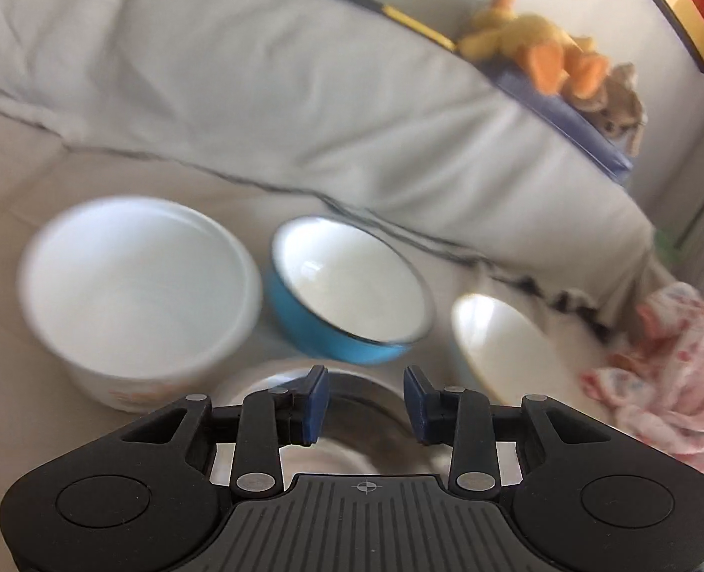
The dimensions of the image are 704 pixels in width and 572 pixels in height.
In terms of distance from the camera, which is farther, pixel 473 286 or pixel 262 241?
pixel 473 286

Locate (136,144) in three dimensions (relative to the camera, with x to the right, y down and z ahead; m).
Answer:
(-0.297, -0.192, 0.425)

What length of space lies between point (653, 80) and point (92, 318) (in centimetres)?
122.9

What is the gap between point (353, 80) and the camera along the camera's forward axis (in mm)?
447

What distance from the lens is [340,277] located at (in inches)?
13.67

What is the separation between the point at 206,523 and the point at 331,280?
29.8 centimetres

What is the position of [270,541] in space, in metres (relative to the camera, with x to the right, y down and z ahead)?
(-0.013, 0.039, 0.046)

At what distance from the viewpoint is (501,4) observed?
486 millimetres

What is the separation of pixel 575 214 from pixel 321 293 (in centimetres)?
54.6

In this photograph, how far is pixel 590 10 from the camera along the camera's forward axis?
0.544 m

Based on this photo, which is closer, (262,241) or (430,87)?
(262,241)

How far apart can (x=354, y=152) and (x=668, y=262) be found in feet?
2.785

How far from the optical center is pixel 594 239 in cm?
64.5

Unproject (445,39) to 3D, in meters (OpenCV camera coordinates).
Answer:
(0.126, -0.341, 0.424)

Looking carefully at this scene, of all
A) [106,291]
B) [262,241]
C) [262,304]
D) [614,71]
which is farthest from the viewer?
[614,71]

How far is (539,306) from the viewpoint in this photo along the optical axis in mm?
592

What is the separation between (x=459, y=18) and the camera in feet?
1.929

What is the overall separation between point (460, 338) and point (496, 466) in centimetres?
25.7

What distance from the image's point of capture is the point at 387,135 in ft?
1.618

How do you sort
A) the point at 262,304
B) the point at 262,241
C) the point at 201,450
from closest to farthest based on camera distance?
the point at 201,450
the point at 262,304
the point at 262,241

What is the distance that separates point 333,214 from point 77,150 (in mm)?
388

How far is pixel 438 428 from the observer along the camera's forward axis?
0.101m

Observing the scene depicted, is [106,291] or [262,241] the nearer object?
[106,291]
